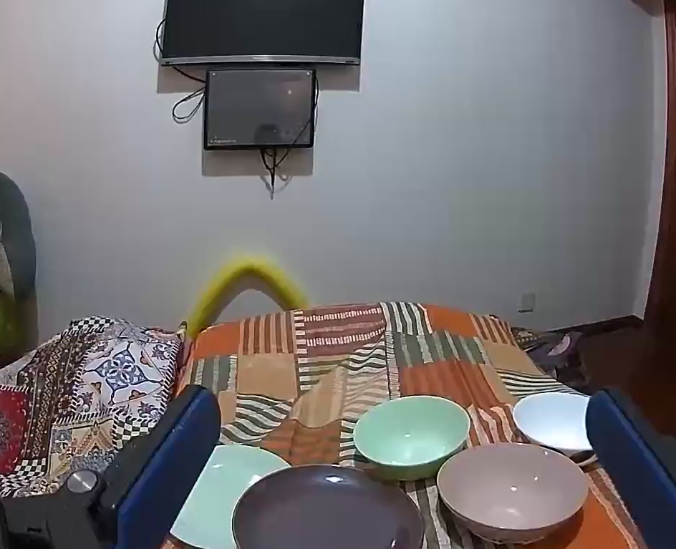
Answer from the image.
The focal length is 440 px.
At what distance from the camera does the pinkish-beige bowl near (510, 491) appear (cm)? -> About 41.6 cm from the camera.
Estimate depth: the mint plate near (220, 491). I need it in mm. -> Somewhere near 481 mm.
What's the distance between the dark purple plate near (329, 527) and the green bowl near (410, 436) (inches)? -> About 7.2 in apart.
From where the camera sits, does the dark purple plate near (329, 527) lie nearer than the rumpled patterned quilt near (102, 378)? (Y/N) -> Y
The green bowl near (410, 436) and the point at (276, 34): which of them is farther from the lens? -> The point at (276, 34) lies farther out.
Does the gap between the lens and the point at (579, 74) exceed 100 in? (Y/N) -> N
